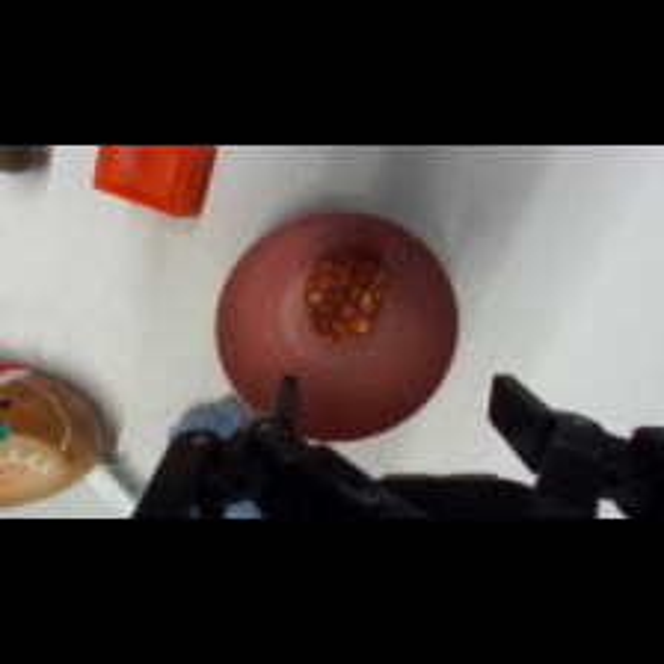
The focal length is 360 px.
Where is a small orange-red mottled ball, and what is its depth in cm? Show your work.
Pixel: (345, 294)
Edges: (343, 256), (343, 342)
Size in pixels = 342 - 256 = 86 px
Physical size ≈ 6.9 cm
Depth = focal length × physical size / size in pixels = 360 × 6.9 / 86 = 28.9 cm
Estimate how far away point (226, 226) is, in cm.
28.9
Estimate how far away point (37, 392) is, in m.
0.282
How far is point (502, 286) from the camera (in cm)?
31.4
